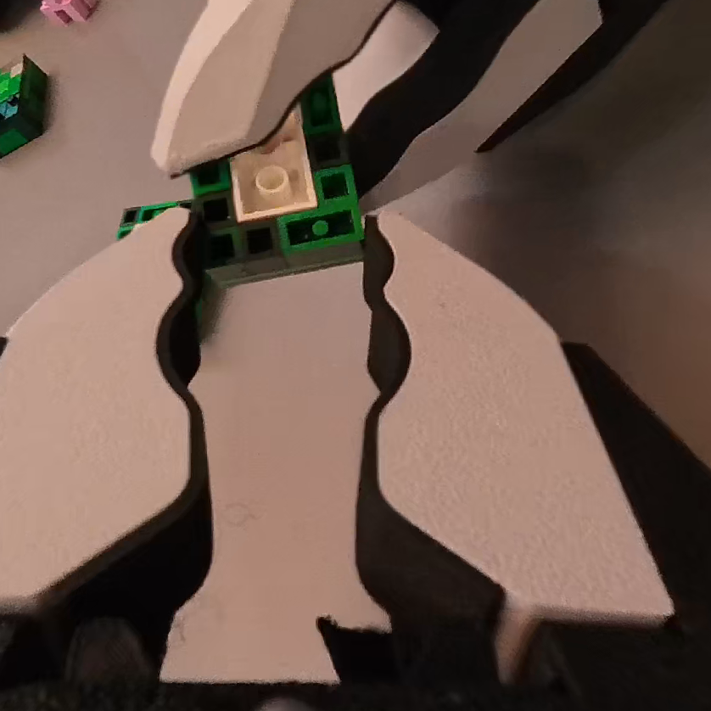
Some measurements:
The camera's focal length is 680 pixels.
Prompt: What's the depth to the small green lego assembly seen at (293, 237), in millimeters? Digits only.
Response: 135

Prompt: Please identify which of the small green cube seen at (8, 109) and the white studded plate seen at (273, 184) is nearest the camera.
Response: white studded plate

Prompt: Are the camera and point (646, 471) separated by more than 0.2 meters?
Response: nope

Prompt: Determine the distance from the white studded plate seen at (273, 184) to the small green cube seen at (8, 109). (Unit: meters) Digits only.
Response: 0.240

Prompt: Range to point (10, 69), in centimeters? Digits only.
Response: 31.7

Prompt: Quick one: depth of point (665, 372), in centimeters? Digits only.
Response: 16.9

